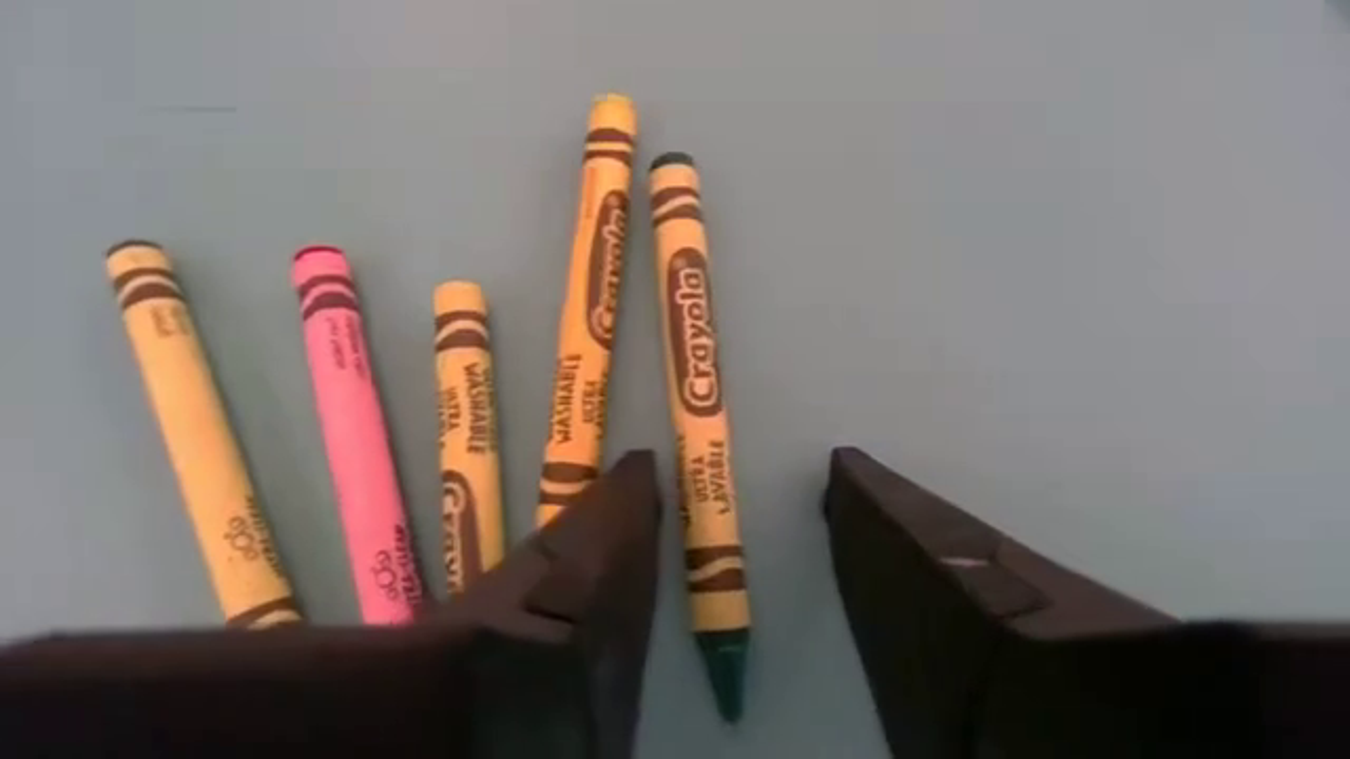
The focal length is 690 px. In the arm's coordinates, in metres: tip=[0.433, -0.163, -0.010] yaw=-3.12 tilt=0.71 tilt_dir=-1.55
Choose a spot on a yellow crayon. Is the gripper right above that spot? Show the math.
Yellow crayon: at (471, 473)
Spot straight below the gripper: (737, 492)
Offset right in the image ≈ -0.038 m
Offset up in the image ≈ 0.000 m
Image right, in the arm's axes = (cos(yaw), sin(yaw)) = (cos(-3.12), sin(-3.12)) = (-1.000, -0.022)
Image up, in the arm's axes = (-sin(yaw), cos(yaw)) = (0.022, -1.000)
Move = offset right · image right + offset up · image up = -0.038 · (-1.000, -0.022) + 0.000 · (0.022, -1.000) = (0.038, 0.001) m
New position = tip + move = (0.433, -0.163) + (0.038, 0.001) = (0.471, -0.162) m
Distance to move = √(0.038² + 0.001²) = 0.038 m
Lined up (within 0.02 m)? 0.038 ≥ 0.02, so no
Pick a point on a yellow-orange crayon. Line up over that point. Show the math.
Yellow-orange crayon: at (249, 582)
Spot straight below the gripper: (737, 492)
Offset right in the image ≈ -0.065 m
Offset up in the image ≈ -0.015 m
Image right, in the arm's axes = (cos(yaw), sin(yaw)) = (cos(-3.12), sin(-3.12)) = (-1.000, -0.022)
Image up, in the arm's axes = (-sin(yaw), cos(yaw)) = (0.022, -1.000)
Move = offset right · image right + offset up · image up = -0.065 · (-1.000, -0.022) + (-0.015) · (0.022, -1.000) = (0.065, 0.016) m
New position = tip + move = (0.433, -0.163) + (0.065, 0.016) = (0.498, -0.147) m
Distance to move = √(0.065² + 0.016²) = 0.067 m
Lined up to begin with (within 0.02 m)? 0.067 ≥ 0.02, so no
